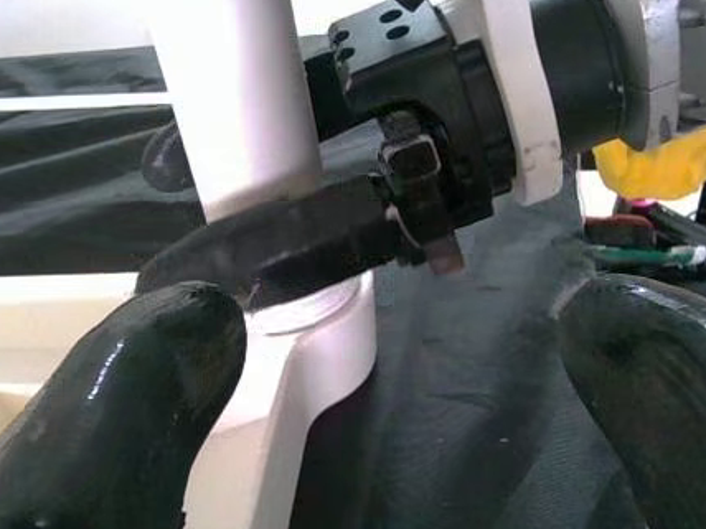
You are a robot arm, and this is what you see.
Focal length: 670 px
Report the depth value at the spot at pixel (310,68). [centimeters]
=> 18.6 cm
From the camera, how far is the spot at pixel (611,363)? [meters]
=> 0.086 m
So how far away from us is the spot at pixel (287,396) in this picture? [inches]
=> 8.1 in
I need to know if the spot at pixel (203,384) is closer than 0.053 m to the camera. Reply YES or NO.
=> NO
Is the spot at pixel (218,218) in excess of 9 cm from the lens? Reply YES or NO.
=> YES
